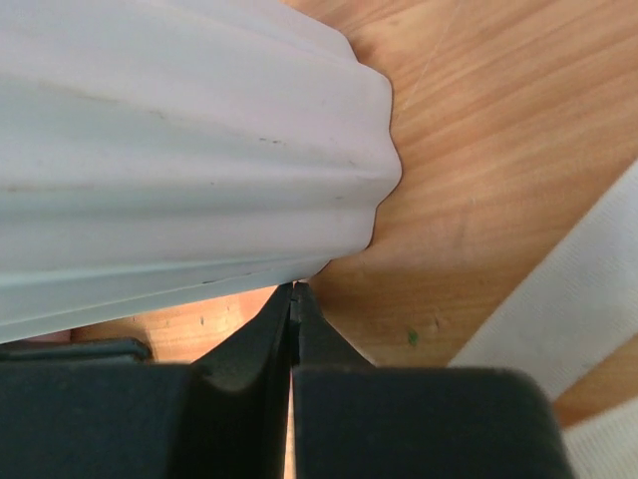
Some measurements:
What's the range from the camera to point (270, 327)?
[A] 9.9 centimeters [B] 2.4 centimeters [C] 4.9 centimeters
[A] 9.9 centimeters
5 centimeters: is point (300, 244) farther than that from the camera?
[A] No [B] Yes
[B] Yes
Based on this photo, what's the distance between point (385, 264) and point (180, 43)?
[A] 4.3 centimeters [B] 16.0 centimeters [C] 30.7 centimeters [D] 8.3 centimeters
[D] 8.3 centimeters
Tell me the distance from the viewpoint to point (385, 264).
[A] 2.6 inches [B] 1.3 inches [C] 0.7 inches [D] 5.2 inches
[D] 5.2 inches
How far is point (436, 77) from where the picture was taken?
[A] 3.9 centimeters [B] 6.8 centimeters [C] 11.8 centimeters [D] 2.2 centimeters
[C] 11.8 centimeters
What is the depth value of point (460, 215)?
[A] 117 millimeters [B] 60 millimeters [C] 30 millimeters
[A] 117 millimeters
